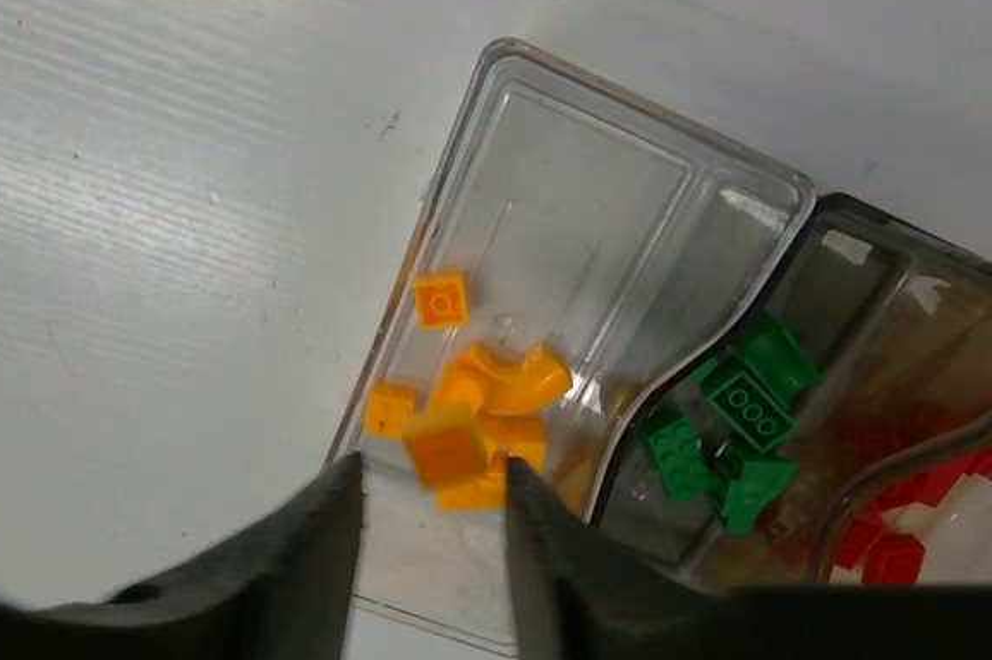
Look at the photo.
From the camera's view, which way should the orange lego at (436, 292) not be slid if it is meant to get closer to the green lego at (670, 441) sideways: right or left?
Answer:
left
Which side of the orange lego at (436, 292), right or left from the camera's view, is nearer to the green lego at (670, 441) for a hand to reach in?
Answer:
right
A puck slides from the red lego at (895, 561) horizontally toward the right border of the image. Will it go over the image's central vertical line?
Answer:
no
